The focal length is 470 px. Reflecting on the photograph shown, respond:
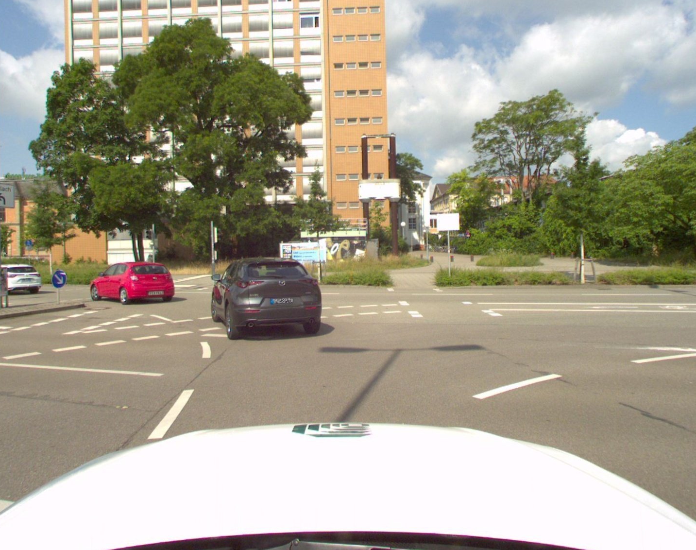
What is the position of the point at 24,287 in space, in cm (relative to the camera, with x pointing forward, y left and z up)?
(2093, 1487, -58)

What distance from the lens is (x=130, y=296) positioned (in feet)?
50.7

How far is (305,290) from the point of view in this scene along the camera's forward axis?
341 inches

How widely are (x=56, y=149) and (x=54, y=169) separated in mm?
4618

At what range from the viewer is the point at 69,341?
8.88m

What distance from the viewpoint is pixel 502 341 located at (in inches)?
319

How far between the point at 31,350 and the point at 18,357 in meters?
0.52

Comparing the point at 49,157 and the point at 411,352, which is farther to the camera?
the point at 49,157

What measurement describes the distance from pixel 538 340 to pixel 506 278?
14091 mm

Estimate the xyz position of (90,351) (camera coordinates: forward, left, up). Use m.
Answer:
(7.91, 4.41, -1.27)

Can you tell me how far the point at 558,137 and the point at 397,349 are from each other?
5363 cm

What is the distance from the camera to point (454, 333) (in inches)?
359

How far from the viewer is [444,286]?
71.4 feet

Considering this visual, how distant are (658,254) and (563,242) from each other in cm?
855

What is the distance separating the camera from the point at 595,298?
52.1 feet

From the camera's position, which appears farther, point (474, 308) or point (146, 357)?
point (474, 308)

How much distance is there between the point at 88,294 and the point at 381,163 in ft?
148

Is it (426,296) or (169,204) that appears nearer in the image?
(426,296)

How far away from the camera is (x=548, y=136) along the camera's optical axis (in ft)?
162

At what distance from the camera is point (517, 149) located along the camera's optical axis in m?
50.9

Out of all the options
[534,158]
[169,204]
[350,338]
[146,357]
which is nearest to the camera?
[146,357]

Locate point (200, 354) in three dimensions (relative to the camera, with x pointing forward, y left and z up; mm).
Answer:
(7471, 2360, -1233)

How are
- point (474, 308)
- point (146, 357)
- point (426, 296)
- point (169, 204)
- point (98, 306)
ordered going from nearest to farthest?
point (146, 357) < point (474, 308) < point (98, 306) < point (426, 296) < point (169, 204)
